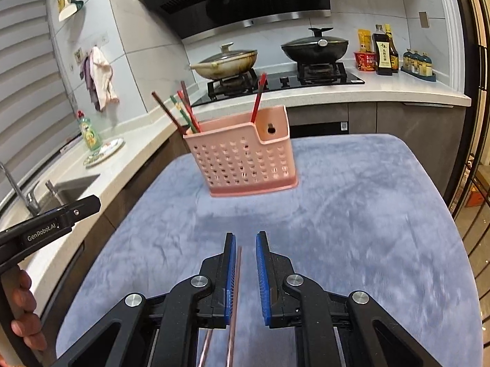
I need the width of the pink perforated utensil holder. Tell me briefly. 0.18 m or so.
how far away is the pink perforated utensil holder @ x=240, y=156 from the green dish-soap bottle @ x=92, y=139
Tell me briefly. 0.90 m or so.
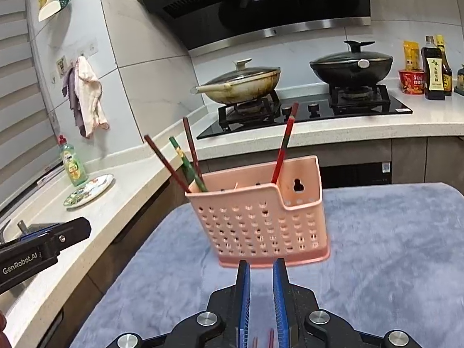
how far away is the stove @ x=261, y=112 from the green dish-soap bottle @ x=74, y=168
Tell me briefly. 0.79 m or so.
